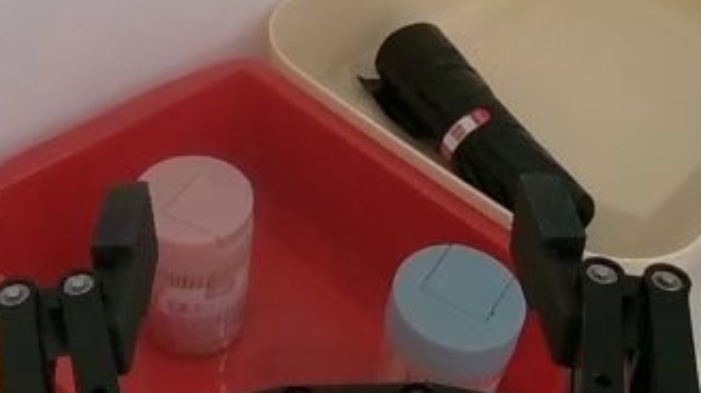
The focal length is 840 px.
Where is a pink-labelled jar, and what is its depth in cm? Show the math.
Position in the image: (199, 195)
Edges: (197, 156), (197, 353)
Apparent size = 353 − 156 = 197 px
Actual size ≈ 8.9 cm
Distance from the camera = focal length × actual size ÷ apparent size = 840 × 8.9 ÷ 197 = 37.9 cm
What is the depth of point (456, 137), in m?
0.47
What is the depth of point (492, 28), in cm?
64.1
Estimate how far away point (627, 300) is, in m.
0.15
